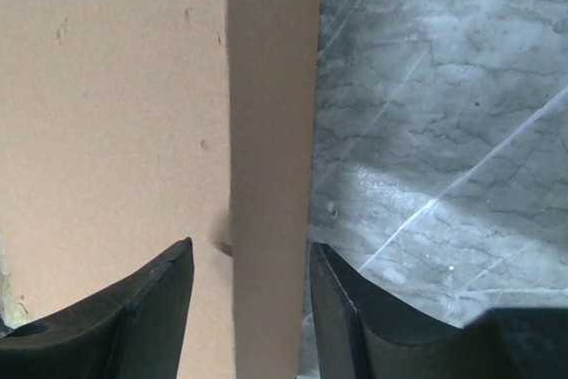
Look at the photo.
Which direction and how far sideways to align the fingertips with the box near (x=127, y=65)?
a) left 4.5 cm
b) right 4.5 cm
a) left 4.5 cm
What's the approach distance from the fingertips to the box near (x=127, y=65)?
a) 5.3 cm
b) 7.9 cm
a) 5.3 cm
